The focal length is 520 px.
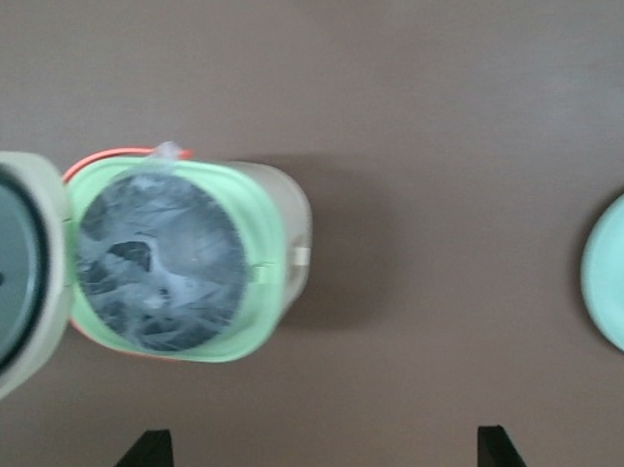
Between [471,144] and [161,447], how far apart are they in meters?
0.451

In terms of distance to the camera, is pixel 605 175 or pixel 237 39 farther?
pixel 237 39

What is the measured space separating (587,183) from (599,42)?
0.136 metres

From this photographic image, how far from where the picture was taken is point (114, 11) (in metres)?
0.569

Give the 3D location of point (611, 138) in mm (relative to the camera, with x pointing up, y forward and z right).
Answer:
(94, 479, 294)

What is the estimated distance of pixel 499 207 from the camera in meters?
0.513

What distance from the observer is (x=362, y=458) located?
0.587 meters

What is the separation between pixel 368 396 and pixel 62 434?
15.46 inches

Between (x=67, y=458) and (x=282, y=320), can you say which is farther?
(x=67, y=458)

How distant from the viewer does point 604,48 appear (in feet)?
1.540

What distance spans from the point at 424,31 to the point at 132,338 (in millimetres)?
385

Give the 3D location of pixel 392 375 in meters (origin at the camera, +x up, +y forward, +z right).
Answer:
(-0.159, 0.565, 0.090)

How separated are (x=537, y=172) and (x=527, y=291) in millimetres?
124

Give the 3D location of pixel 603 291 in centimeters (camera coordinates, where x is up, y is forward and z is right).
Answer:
(-5.8, 48.8, 29.2)

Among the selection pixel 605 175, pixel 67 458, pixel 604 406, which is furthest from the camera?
pixel 67 458

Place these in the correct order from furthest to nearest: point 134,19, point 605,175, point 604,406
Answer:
point 134,19, point 604,406, point 605,175

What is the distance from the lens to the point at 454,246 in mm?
529

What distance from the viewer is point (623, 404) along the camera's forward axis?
1.687ft

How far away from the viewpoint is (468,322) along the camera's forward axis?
53.8 centimetres

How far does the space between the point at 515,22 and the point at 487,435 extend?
18.34 inches

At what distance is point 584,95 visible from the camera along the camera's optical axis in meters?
0.480

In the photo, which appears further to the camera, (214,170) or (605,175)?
(605,175)

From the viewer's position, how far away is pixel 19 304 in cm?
34.6
